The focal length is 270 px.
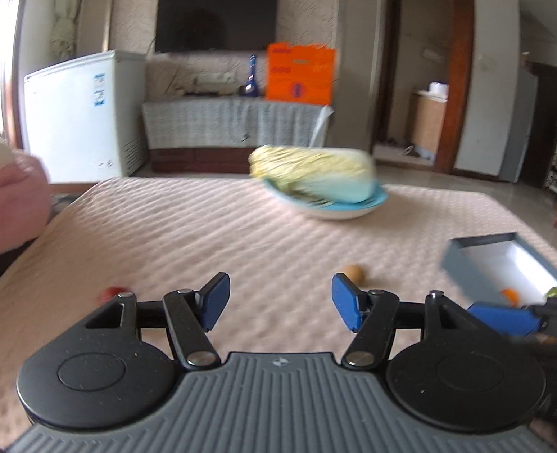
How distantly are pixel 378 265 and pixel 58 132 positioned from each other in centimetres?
195.5

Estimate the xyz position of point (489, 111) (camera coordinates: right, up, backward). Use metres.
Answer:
(2.196, 1.168, -1.939)

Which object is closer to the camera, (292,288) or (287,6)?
(292,288)

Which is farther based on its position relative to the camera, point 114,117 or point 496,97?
point 496,97

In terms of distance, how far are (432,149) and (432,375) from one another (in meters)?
3.29

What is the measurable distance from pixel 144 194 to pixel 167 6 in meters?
1.93

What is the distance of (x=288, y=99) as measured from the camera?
1.55 metres

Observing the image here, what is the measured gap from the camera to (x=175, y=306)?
0.09m

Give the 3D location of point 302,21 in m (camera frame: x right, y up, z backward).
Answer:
(0.174, 1.539, -1.581)

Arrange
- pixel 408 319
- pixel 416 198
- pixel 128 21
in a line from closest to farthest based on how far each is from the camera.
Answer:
pixel 408 319 → pixel 416 198 → pixel 128 21

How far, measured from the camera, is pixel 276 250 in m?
0.31

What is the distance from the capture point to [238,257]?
297 millimetres

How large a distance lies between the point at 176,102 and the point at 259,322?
165.3 cm

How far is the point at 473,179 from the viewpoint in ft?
7.77

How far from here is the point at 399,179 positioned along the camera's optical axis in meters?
2.07

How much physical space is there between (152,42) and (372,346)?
7.583 ft

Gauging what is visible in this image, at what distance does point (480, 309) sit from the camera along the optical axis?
13.6cm

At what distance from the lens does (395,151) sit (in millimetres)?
2830

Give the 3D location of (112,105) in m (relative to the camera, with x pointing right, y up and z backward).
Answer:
(-0.985, 0.700, -1.239)

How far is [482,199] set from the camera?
519 millimetres

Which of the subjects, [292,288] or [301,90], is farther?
[301,90]

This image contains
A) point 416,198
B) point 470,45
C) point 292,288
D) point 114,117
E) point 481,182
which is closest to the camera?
point 292,288

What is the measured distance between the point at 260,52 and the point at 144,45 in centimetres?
94.3
